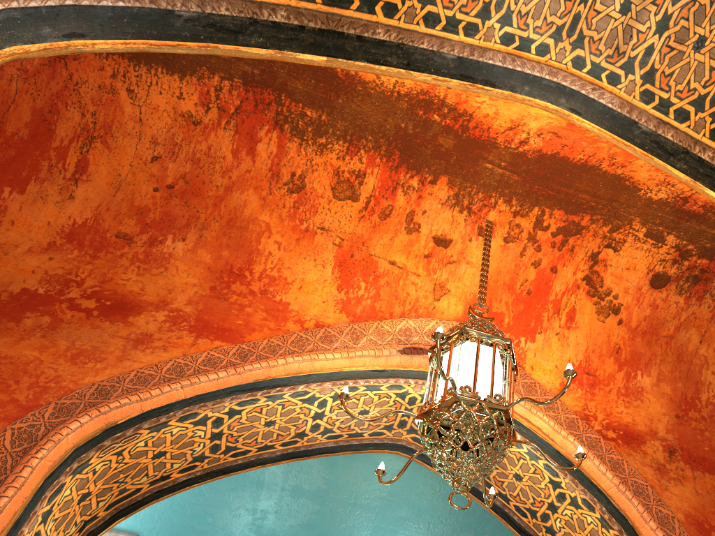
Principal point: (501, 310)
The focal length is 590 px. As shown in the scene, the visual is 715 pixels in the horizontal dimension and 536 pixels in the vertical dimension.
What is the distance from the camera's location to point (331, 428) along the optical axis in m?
4.57

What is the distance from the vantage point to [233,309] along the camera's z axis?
408 centimetres

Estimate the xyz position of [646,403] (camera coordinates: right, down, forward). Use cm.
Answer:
(119, 75, 479)

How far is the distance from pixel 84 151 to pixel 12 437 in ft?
6.73

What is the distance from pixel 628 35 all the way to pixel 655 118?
419 mm

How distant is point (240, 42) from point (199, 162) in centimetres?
215

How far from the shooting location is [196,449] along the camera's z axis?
3986mm

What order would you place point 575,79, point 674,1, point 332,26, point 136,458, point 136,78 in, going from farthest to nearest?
1. point 136,78
2. point 136,458
3. point 575,79
4. point 674,1
5. point 332,26

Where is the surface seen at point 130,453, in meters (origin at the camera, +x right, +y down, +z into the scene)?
(-2.21, 0.86, 3.57)

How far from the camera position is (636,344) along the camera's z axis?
192 inches

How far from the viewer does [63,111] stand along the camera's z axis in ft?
13.1

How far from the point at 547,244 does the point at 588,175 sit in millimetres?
693

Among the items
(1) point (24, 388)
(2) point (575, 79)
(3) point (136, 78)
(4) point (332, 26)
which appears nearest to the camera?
(4) point (332, 26)

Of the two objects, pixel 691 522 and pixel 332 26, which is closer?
pixel 332 26

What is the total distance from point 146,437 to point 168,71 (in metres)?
2.35

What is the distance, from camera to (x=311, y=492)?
5.60m

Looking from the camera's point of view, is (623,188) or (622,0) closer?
(622,0)

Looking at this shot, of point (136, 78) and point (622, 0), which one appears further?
point (136, 78)

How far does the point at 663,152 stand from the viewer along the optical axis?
9.95 feet

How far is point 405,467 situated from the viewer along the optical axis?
9.93 ft

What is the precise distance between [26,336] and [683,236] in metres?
4.35

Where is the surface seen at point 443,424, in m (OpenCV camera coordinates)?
(-0.27, 0.55, 2.86)

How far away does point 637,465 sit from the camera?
4365mm
